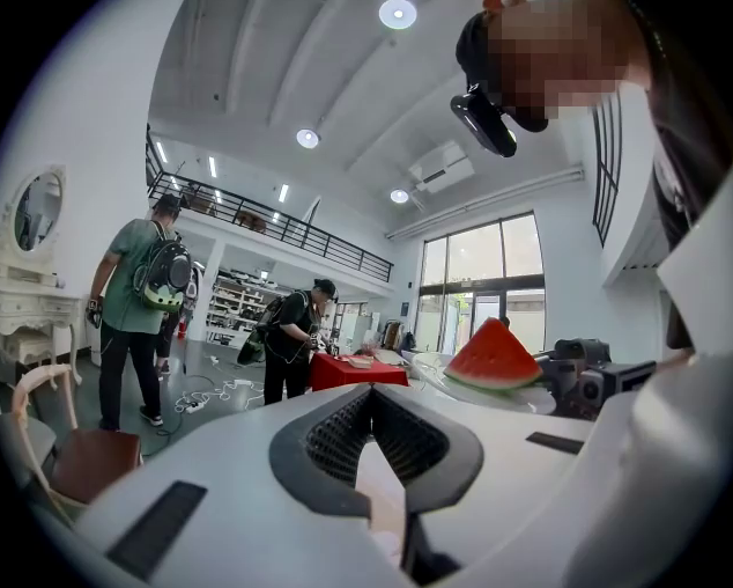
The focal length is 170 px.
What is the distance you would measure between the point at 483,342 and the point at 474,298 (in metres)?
4.865

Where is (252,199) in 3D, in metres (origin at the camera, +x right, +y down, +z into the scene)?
(-3.275, -2.726, 4.160)

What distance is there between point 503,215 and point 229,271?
24.325 feet

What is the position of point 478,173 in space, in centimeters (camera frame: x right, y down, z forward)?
(291.5, -319.9, 357.7)

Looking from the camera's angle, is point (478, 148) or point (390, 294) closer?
point (478, 148)

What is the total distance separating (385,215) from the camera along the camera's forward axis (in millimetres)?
6038

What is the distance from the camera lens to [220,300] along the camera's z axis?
350.7cm

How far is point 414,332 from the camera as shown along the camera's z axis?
510.3 centimetres

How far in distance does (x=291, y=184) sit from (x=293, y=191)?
0.690ft

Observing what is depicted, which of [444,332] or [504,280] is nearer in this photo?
[504,280]

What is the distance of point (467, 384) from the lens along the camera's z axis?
14.2 centimetres

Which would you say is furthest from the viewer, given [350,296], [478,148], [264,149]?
[350,296]

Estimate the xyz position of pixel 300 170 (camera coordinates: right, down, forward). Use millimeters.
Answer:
(-1909, -3545, 4239)

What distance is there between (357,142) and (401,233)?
10.678ft

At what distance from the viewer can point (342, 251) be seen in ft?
17.698

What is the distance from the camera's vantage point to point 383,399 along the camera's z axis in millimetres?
91

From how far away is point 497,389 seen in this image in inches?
4.97

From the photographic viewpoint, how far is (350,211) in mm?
5677

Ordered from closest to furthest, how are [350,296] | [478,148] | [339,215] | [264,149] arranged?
1. [478,148]
2. [264,149]
3. [339,215]
4. [350,296]

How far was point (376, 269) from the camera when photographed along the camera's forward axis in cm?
604.9

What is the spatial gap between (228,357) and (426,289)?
540.7cm

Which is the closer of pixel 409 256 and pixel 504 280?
pixel 504 280

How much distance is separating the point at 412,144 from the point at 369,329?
5655 mm
